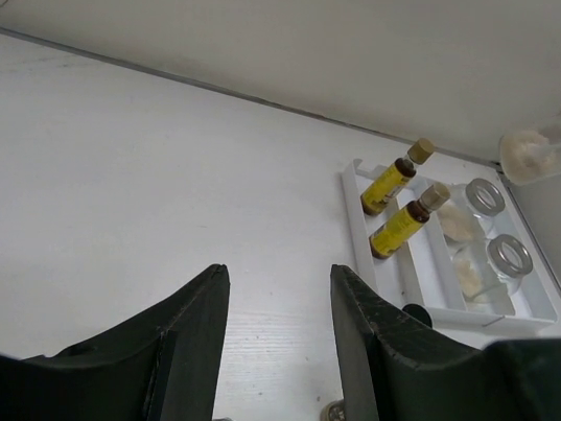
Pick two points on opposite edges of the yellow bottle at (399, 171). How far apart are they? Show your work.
Actual size: about 15.4 cm
Edge pixels: (363, 211), (429, 140)
Apparent size = sqrt((429 - 363)^2 + (211 - 140)^2) = 97 px
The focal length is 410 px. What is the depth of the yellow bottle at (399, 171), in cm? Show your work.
Distance from the camera = focal length * actual size / apparent size = 410 * 15.4 / 97 = 65.1 cm
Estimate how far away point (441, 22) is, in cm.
66.2
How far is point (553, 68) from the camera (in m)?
0.774
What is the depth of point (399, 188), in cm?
61.9
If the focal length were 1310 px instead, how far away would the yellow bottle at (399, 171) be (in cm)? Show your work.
Distance from the camera = focal length * actual size / apparent size = 1310 * 15.4 / 97 = 208.0 cm
